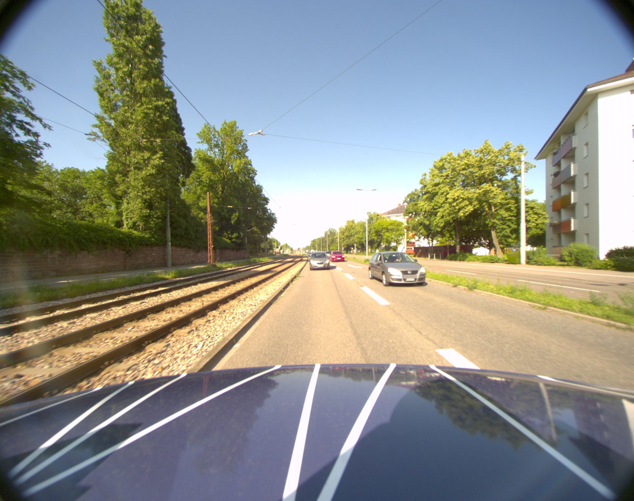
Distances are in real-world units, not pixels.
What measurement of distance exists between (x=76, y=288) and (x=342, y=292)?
1087cm

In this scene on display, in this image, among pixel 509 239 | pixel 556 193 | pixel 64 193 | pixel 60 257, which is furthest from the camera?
pixel 64 193

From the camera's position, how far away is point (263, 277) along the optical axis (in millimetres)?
15024

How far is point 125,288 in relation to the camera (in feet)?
34.4

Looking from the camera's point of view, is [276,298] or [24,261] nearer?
[276,298]

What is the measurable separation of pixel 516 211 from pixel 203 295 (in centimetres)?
2724

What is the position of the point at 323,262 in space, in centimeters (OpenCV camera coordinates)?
(50, 83, 1954)

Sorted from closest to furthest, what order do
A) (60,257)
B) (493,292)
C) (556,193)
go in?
(493,292) → (60,257) → (556,193)

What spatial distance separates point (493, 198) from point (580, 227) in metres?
7.54

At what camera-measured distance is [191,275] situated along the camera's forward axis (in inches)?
624

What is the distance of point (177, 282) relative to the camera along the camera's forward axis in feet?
42.4

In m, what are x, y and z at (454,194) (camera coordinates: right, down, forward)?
(13.20, -5.66, 21.50)

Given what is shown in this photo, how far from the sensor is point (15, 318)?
6.07 metres

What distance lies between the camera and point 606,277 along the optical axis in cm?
1239

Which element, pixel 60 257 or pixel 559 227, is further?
pixel 559 227

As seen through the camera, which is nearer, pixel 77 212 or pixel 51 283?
pixel 51 283

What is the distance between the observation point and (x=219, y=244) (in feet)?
103

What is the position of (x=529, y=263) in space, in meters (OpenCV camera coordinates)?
(19.01, 0.93, 20.04)

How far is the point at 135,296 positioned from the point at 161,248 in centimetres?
1454

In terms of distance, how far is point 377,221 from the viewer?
65397 mm

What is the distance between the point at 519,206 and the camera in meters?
21.0

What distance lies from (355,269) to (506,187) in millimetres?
17410

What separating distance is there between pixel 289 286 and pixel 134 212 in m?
16.3
